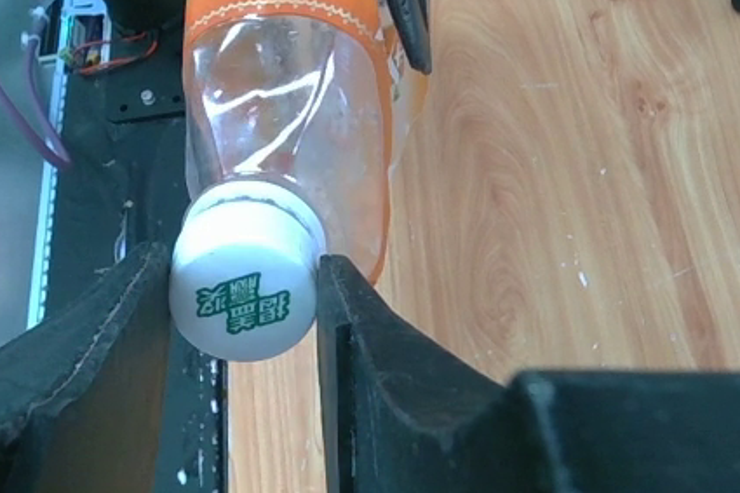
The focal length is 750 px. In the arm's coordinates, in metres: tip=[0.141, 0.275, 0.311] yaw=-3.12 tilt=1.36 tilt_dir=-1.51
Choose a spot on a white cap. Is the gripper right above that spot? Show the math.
White cap: at (242, 281)
Where the gripper would land: (243, 265)
Error right in the image ~ 0.002 m
Error up in the image ~ -0.006 m
Image right, in the arm's axes = (cos(yaw), sin(yaw)) = (cos(-3.12), sin(-3.12)) = (-1.000, -0.022)
Image up, in the arm's axes = (-sin(yaw), cos(yaw)) = (0.022, -1.000)
Move = error right * image right + error up * image up = 0.002 * (-1.000, -0.022) + (-0.006) * (0.022, -1.000) = (-0.002, 0.006) m
Target = tip + move = (0.141, 0.275) + (-0.002, 0.006) = (0.139, 0.281) m
Distance to move = sqrt((-0.002)**2 + 0.006**2) = 0.006 m
Lined up (within 0.02 m)? 0.006 < 0.02, so yes
